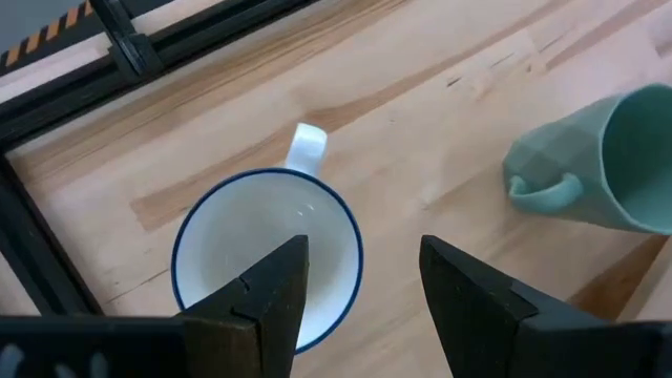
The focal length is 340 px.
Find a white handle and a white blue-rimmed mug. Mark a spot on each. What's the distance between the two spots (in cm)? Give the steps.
White handle: pixel (309, 143), depth ≈ 16.6 cm
White blue-rimmed mug: pixel (271, 204), depth ≈ 15.1 cm
Difference across the image ≈ 3.3 cm
Depth difference = 16.6 − 15.1 = 1.5 cm
Straight-line distance = √(difference across the image² + depth difference²) = √(3.3² + 1.5²) = 3.6 cm
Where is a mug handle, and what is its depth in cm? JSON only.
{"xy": [547, 201], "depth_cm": 20.4}
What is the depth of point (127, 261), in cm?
23.8
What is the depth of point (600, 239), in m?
0.30
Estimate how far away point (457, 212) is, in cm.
27.9
